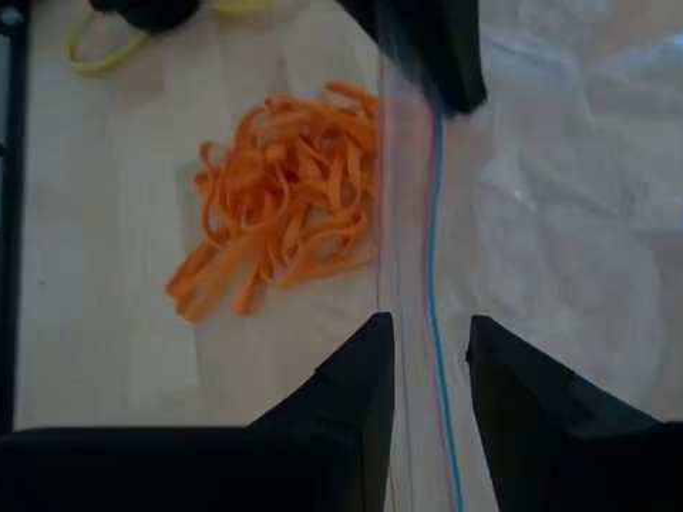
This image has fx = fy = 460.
- Is point 302,30 at less than 15 centimetres from the camera?
- No
- What's the as-the-crow-flies distance from point 534,202 to point 302,30?
- 18.7 centimetres
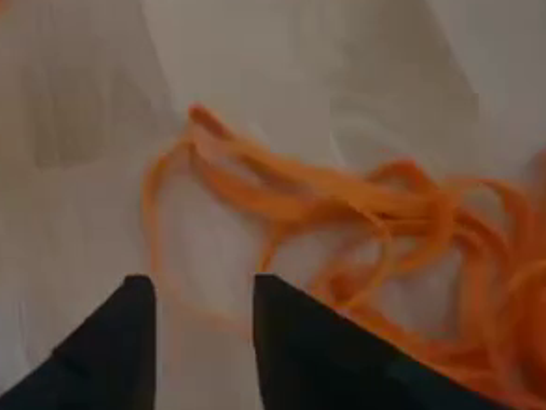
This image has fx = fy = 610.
- Is point 526,81 at less than 40 centimetres from the camera?
- Yes
- What's the as-the-crow-flies distance from point 526,81 to point 403,327?
- 8.6 centimetres
